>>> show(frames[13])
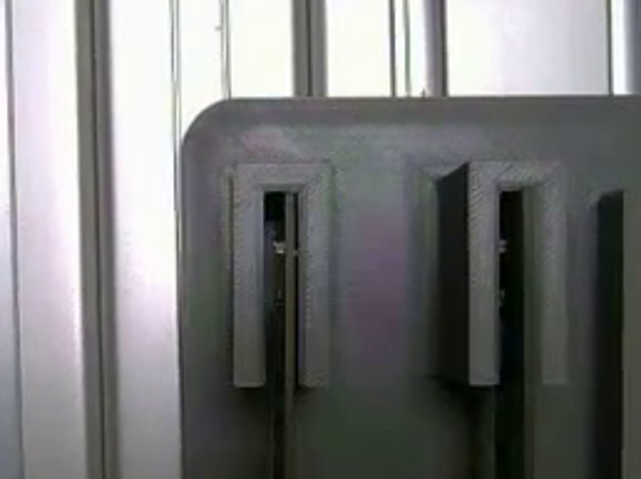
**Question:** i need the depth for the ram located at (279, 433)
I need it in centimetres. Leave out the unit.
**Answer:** 16.6

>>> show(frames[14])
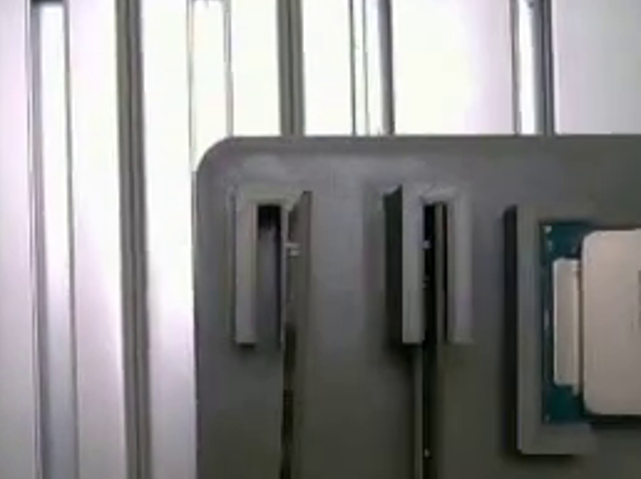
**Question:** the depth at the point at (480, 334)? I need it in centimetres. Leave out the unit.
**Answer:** 23.7

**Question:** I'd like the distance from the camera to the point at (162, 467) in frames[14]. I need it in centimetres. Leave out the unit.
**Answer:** 23.4

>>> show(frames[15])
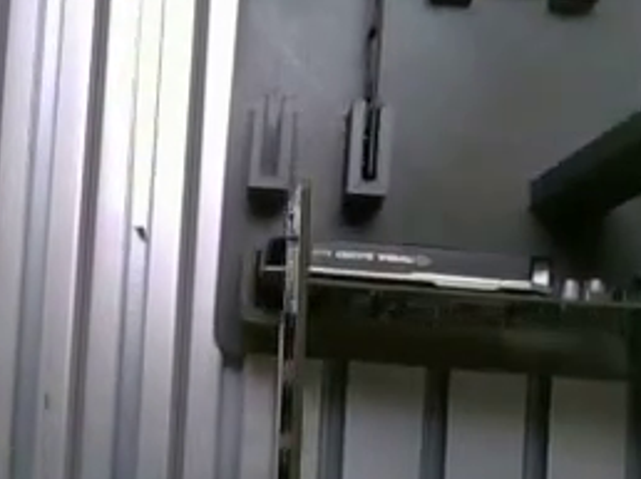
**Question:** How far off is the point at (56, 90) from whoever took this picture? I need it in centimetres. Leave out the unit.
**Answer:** 38.6

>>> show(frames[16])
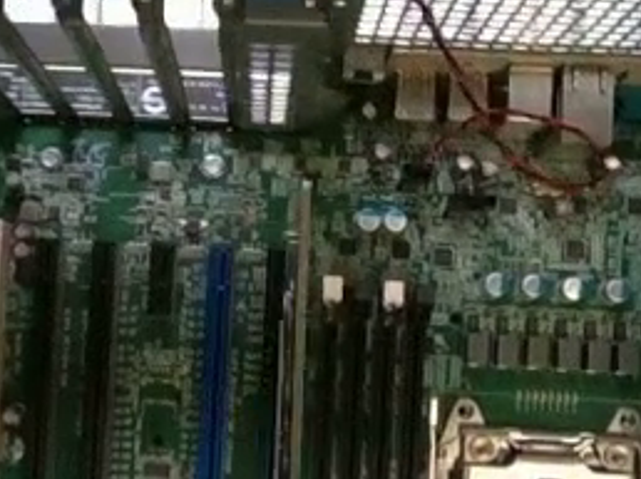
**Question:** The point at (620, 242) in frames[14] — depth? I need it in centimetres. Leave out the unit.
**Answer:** 22.9

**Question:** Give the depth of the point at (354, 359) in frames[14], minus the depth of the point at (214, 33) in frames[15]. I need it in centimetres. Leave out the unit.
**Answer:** -16.1

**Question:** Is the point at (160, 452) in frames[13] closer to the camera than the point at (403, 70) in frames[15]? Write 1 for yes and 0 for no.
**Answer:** 1

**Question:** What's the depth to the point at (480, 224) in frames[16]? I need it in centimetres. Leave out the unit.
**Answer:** 35.7

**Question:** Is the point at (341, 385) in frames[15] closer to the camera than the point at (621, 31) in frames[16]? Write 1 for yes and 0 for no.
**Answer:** 0

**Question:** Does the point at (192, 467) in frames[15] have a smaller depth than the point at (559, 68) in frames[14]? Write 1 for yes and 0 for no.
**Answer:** 0

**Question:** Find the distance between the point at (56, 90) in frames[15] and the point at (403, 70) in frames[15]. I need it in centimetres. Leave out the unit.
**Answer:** 13.6

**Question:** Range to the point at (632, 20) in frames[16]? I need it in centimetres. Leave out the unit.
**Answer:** 29.9

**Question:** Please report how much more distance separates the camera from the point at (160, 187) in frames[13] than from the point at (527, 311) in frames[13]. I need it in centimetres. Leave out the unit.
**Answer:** 2.7

